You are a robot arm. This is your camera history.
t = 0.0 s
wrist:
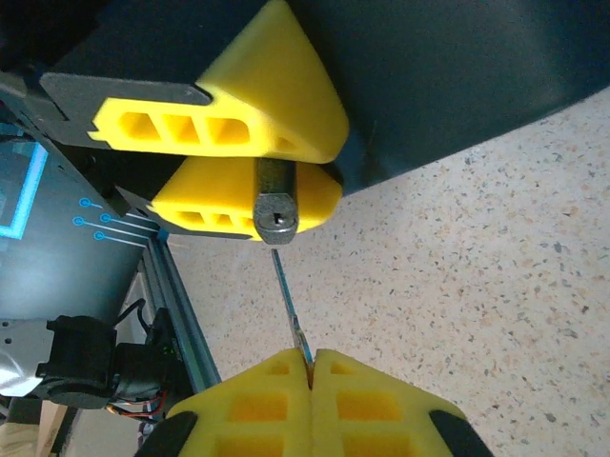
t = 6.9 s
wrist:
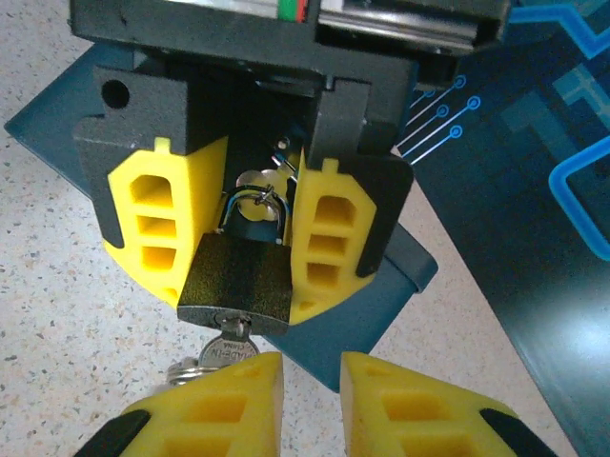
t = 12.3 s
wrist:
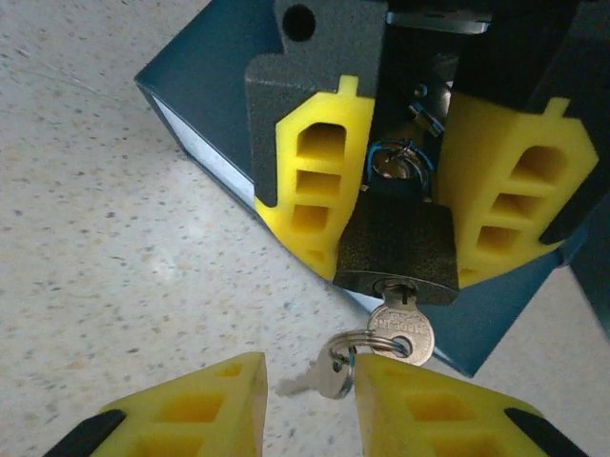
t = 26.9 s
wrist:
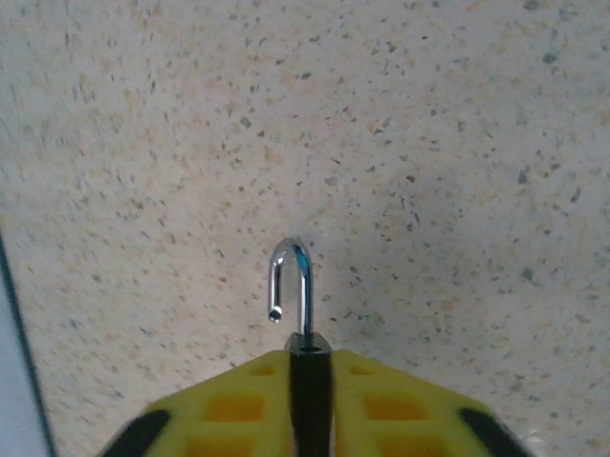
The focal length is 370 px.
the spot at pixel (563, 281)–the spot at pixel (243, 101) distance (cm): 12.7
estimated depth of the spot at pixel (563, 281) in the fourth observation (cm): 11.8
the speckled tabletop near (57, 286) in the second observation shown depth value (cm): 19.9
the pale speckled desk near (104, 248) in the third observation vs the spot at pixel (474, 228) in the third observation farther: pale speckled desk near (104, 248) in the third observation
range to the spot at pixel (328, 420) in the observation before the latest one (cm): 22.2
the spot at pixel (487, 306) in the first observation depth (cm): 19.0
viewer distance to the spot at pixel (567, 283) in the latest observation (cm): 11.7
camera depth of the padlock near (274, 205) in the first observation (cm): 10.2
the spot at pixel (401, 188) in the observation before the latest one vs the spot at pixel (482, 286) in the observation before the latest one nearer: spot at pixel (401, 188) in the observation before the latest one
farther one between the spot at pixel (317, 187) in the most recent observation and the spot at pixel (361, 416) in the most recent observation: spot at pixel (317, 187) in the most recent observation
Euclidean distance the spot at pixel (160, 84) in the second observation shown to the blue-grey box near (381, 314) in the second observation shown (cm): 12.2
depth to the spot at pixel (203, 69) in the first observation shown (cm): 8.1
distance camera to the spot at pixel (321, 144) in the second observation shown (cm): 8.2
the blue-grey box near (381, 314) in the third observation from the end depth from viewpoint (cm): 15.9
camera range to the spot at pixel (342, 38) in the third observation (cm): 6.5
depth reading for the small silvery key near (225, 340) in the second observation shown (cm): 10.5
